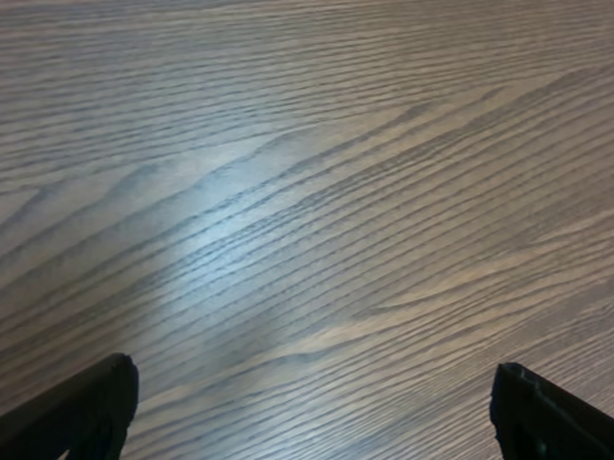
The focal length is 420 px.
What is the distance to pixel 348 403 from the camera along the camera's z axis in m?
0.253

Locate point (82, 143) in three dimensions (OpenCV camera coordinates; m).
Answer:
(-0.116, -0.045, 0.217)

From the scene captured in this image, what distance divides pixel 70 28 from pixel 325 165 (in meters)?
0.156

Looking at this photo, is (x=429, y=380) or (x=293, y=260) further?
(x=429, y=380)

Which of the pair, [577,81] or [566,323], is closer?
[566,323]

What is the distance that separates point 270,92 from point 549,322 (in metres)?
0.265

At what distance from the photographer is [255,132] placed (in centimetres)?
24.8

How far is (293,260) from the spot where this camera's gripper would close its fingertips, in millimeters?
155

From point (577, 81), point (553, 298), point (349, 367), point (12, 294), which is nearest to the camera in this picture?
point (12, 294)

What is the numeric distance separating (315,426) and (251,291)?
0.089 m

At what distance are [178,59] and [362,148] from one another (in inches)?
4.82

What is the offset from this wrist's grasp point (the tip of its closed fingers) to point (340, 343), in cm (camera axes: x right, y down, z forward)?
(1.9, 3.6, 15.9)

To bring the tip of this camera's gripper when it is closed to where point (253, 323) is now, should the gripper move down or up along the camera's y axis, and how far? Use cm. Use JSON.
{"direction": "down", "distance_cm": 2.0}

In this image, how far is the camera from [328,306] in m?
0.254

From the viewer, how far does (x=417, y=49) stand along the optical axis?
0.291 meters

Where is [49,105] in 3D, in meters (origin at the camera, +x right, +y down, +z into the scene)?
(-0.131, -0.064, 0.213)

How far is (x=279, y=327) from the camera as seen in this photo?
0.796 ft

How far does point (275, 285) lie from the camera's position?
0.800 feet

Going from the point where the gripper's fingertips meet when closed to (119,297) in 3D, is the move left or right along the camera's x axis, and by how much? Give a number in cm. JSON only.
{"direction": "left", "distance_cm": 9.8}

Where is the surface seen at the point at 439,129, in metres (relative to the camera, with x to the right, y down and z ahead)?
(0.094, -0.071, 0.292)

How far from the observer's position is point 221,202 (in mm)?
238

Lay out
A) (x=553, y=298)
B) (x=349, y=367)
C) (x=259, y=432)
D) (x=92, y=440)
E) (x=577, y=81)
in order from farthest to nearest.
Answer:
(x=577, y=81)
(x=553, y=298)
(x=349, y=367)
(x=259, y=432)
(x=92, y=440)

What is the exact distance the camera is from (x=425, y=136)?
0.942ft

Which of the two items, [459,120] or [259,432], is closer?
[259,432]

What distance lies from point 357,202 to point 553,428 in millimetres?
202

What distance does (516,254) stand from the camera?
305mm

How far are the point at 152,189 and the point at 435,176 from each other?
0.184m
